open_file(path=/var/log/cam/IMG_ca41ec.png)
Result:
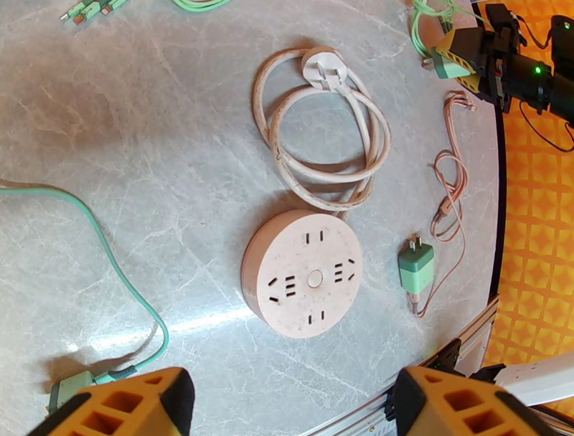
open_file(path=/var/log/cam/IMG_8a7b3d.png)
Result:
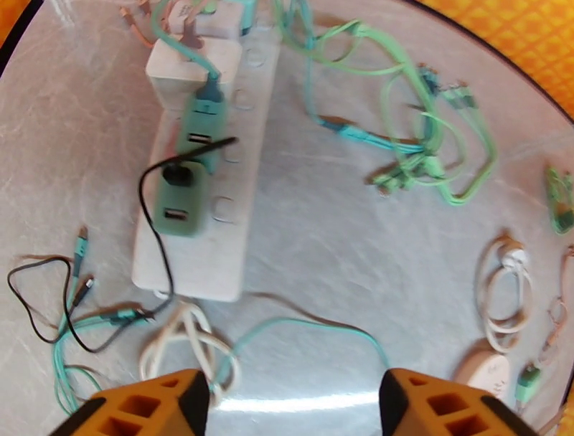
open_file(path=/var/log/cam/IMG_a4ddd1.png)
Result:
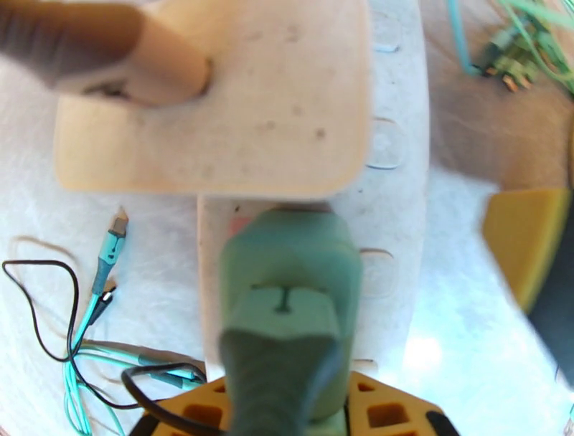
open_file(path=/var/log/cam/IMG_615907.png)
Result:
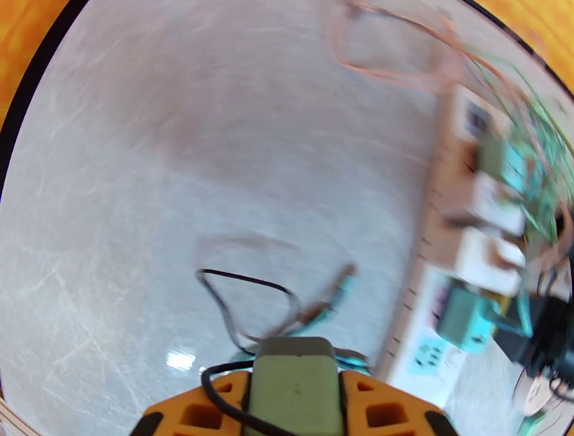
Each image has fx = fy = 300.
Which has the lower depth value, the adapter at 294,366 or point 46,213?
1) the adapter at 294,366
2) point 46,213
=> 1) the adapter at 294,366
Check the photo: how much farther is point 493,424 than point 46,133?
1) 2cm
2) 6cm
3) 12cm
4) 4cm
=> 2) 6cm
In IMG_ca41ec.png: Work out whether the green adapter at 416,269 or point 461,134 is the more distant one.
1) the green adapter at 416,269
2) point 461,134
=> 2) point 461,134
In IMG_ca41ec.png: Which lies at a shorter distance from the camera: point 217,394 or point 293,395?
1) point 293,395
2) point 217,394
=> 2) point 217,394
